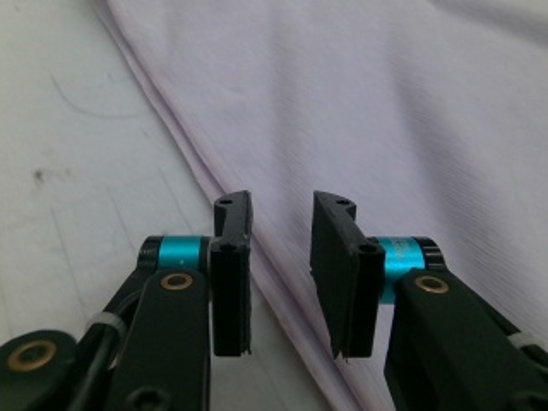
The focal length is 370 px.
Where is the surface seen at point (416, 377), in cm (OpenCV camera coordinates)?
(2.5, 3.1, 6.8)

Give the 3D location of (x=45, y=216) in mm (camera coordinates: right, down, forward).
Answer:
(-76, 4, 118)

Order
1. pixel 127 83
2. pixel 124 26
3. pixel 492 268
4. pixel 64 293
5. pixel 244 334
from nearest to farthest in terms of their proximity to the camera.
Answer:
1. pixel 244 334
2. pixel 64 293
3. pixel 492 268
4. pixel 127 83
5. pixel 124 26

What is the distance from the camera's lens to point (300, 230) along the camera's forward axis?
0.132 m

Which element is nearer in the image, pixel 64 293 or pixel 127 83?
pixel 64 293

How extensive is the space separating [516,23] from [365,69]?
13.5 centimetres

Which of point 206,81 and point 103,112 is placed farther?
point 206,81

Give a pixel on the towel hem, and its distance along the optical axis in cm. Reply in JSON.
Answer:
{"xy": [225, 172], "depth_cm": 14.2}

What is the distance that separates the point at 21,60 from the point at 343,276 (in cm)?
16.9

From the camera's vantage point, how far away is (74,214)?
0.120 m

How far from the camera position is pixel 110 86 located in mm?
157

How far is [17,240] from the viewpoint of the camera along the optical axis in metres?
0.111

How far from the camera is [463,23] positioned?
0.243m

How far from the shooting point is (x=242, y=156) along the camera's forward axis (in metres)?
0.147

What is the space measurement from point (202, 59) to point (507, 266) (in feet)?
0.511

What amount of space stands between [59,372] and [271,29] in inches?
7.71

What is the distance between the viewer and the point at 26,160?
12.8 centimetres

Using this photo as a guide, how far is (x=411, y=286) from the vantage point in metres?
0.071
